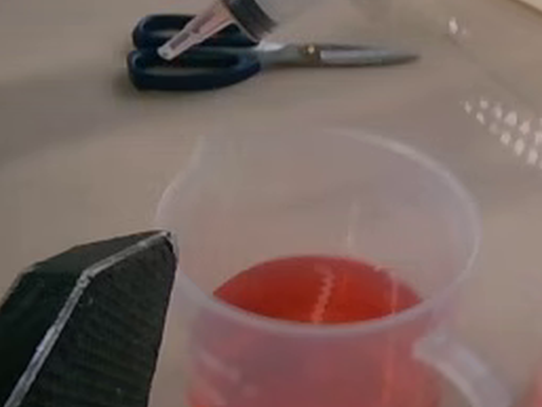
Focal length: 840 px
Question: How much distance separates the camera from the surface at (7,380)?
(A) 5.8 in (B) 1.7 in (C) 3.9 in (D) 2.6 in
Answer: (D) 2.6 in

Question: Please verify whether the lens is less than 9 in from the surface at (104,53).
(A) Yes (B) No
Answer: (B) No

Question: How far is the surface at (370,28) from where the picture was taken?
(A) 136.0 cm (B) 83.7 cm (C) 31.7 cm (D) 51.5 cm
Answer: (D) 51.5 cm

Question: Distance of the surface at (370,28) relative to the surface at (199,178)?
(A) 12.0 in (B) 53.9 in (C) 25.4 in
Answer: (A) 12.0 in

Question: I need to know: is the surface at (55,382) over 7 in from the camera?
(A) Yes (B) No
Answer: (B) No

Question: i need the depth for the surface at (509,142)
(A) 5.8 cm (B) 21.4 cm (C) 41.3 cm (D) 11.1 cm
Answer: (C) 41.3 cm

